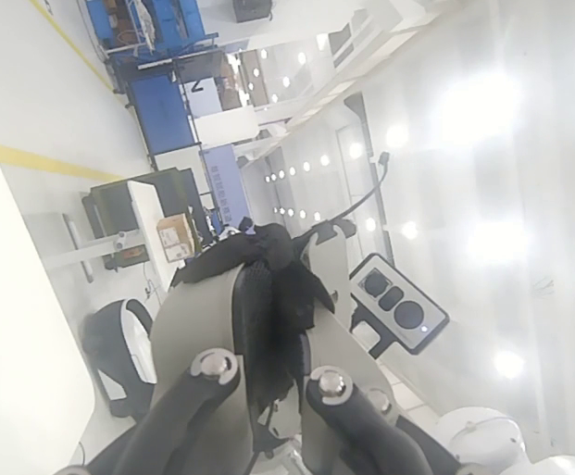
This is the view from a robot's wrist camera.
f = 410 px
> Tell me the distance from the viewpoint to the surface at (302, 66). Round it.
around 8.4 m
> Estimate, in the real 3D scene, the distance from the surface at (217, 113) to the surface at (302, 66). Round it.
around 2.1 m
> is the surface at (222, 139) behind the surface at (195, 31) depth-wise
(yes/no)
yes
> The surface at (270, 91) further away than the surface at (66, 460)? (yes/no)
yes
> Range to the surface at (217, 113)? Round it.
around 7.6 m
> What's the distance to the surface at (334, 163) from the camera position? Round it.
around 8.3 m
